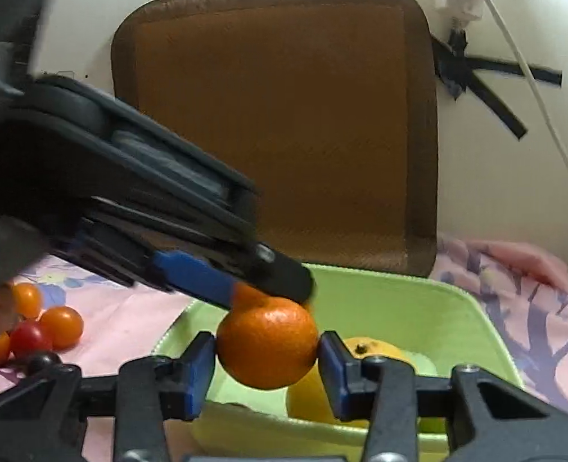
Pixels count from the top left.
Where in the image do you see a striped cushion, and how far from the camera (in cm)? not visible
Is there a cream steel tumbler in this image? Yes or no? no
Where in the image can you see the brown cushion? (285, 117)
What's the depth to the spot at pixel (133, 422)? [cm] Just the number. 6.2
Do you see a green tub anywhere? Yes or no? yes
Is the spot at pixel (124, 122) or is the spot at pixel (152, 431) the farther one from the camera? spot at pixel (124, 122)
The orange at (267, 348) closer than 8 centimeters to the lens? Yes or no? no
